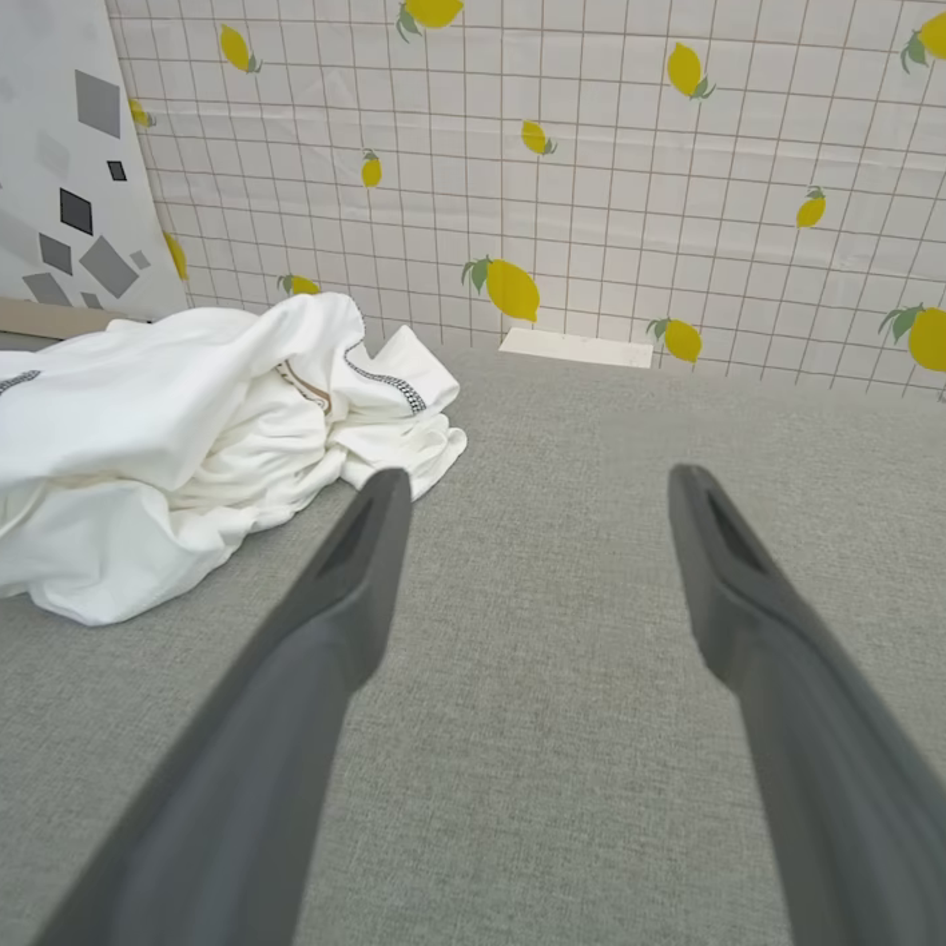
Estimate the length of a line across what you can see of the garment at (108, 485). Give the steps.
Physical size ≈ 12.3 cm
Opposite edges: (73, 339), (139, 614)
Size in pixels = √((139 - 73)² + (614 - 339)²) = 283 px
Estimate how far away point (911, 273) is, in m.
0.81
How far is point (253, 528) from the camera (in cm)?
29.9
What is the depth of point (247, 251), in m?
1.02
